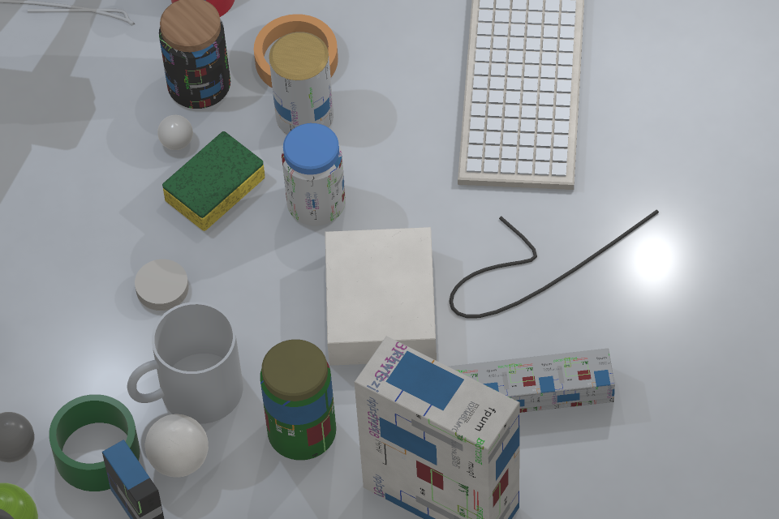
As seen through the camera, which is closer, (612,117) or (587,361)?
(587,361)

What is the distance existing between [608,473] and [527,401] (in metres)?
0.115

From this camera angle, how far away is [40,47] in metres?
3.601

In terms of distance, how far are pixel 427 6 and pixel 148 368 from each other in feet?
2.025

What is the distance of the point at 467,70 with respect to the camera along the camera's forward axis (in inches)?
139.59

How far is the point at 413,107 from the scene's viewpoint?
3.537 metres

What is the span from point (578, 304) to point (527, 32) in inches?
14.25

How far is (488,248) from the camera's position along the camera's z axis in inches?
135.08

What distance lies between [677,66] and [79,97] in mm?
686

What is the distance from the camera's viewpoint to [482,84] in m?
3.530

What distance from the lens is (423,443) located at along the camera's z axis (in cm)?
311.0

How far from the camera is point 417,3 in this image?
3616 mm

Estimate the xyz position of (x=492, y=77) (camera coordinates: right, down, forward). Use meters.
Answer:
(0.117, -0.207, 3.535)

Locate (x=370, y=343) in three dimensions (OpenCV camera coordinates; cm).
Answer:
(-2.0, 9.0, 332.0)

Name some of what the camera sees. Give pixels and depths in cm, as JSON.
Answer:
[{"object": "box", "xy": [436, 438], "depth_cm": 308.5}, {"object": "sponge", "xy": [213, 181], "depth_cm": 345.2}]

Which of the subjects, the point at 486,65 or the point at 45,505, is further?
the point at 486,65

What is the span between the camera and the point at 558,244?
3431 millimetres
